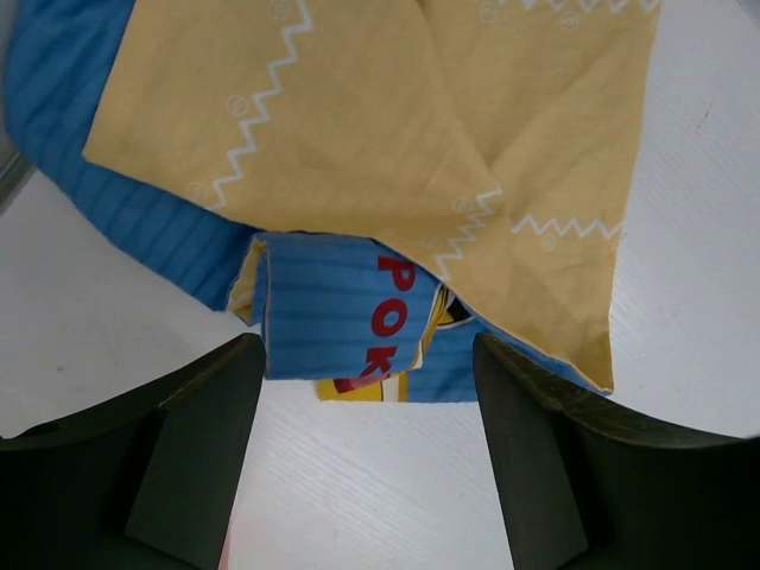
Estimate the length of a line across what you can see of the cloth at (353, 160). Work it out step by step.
Actual size ~ 31.1 cm
Opposite edges: (92, 128), (626, 194)
Size in the image = sqrt((626 - 92)**2 + (194 - 128)**2) = 538 px
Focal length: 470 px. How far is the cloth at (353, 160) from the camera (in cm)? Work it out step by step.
Distance from the camera = focal length * actual size / size in the image = 470 * 31.1 / 538 = 27.2 cm
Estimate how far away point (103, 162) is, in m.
0.231
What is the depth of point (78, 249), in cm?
26.4
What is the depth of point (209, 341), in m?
0.284
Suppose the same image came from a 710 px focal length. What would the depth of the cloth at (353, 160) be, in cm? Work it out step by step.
Distance from the camera = focal length * actual size / size in the image = 710 * 31.1 / 538 = 41.0 cm
